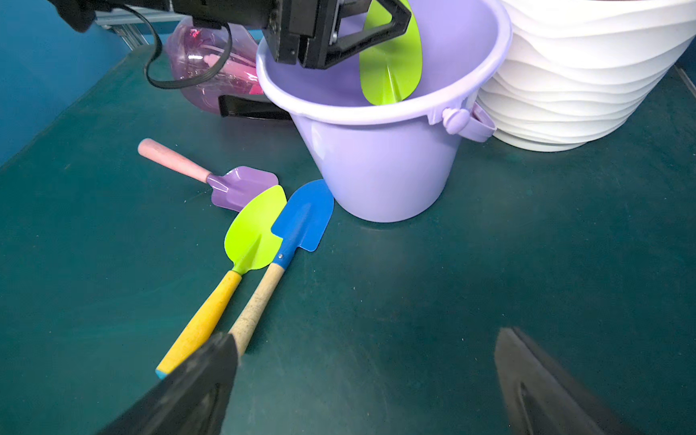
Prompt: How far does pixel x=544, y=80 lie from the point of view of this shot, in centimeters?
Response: 26.2 centimeters

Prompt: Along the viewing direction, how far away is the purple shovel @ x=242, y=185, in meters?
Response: 0.393 meters

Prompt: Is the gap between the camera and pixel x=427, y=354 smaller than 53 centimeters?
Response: Yep

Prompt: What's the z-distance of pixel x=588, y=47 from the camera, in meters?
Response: 0.227 meters

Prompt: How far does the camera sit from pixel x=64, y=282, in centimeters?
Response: 36.3 centimeters

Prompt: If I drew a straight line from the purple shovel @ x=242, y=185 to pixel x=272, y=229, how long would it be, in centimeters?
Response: 9.3 centimeters

